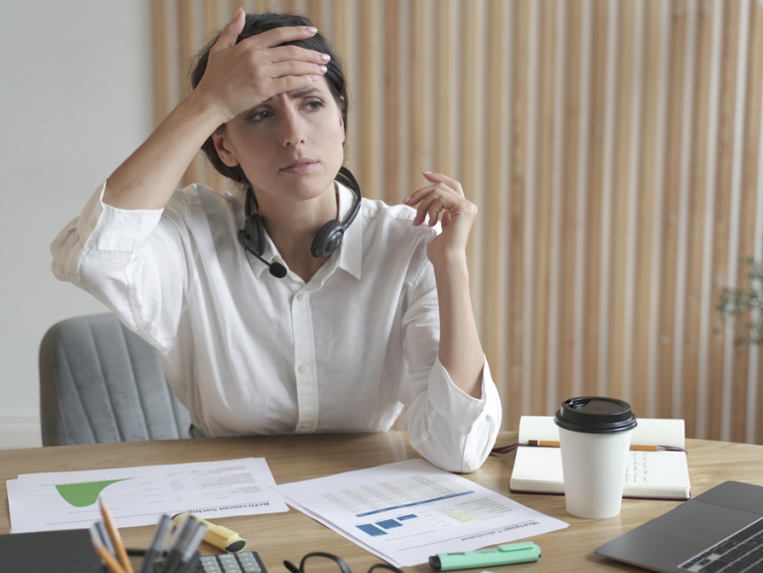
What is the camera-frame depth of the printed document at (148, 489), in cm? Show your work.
Opposite edges: (8, 505), (275, 486)
Actual size across the line of sight ≈ 37.6 cm
Size in pixels = √((275 - 8)² + (505 - 486)²) = 268 px
Focal length ≈ 800 px
Depth = focal length × actual size / size in pixels = 800 × 37.6 / 268 = 112.2 cm
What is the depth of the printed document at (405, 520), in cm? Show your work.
Opposite edges: (277, 487), (566, 525)
Actual size across the line of sight ≈ 38.9 cm
Size in pixels = √((566 - 277)² + (525 - 487)²) = 291 px
Depth = focal length × actual size / size in pixels = 800 × 38.9 / 291 = 106.9 cm
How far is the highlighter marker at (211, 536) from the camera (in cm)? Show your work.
Opposite edges: (172, 517), (244, 547)
Actual size across the line of sight ≈ 9.3 cm
Size in pixels = √((244 - 172)² + (547 - 517)²) = 78 px
Depth = focal length × actual size / size in pixels = 800 × 9.3 / 78 = 95.4 cm
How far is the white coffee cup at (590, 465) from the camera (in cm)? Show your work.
Opposite edges: (595, 396), (595, 519)
Actual size across the line of sight ≈ 15.8 cm
Size in pixels = 519 - 396 = 123 px
Depth = focal length × actual size / size in pixels = 800 × 15.8 / 123 = 102.8 cm
